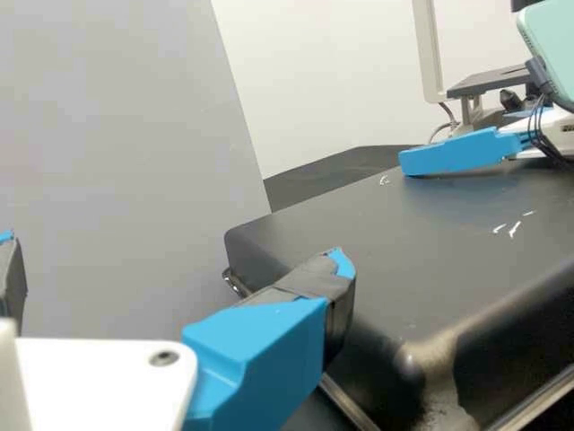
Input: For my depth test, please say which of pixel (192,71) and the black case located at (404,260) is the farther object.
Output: pixel (192,71)
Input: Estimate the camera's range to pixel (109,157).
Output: 31.8 cm
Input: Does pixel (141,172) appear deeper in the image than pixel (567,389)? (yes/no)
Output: yes
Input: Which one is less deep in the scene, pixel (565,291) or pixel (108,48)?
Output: pixel (565,291)
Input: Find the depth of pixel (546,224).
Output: 21.6 cm
